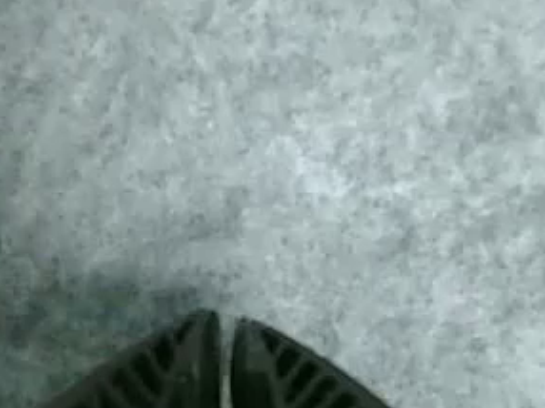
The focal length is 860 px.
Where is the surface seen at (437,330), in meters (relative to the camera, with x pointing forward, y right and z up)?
(0.134, 0.026, -0.020)

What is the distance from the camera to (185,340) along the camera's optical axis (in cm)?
11.7

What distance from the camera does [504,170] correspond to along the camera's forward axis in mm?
136

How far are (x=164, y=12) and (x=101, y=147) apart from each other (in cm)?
2.5

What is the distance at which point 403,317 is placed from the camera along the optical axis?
13.5 cm

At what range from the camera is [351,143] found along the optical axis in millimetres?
139

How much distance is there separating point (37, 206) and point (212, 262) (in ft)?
0.10

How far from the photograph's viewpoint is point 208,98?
0.14 meters

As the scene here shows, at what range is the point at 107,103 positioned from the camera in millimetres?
144

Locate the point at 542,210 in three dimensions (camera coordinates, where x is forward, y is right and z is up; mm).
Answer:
(134, 42, -1)

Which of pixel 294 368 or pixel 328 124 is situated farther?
pixel 328 124

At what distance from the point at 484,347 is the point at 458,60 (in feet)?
0.15

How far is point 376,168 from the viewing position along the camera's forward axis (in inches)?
5.43

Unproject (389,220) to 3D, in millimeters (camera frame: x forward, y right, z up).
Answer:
(137, 19, -3)

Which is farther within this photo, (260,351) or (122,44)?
(122,44)

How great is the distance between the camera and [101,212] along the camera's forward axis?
142 mm

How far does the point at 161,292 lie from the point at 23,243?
0.081ft

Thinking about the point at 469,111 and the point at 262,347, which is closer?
the point at 262,347

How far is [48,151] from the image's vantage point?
144mm

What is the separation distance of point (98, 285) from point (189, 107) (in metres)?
0.03

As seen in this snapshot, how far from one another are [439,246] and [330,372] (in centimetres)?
3.5
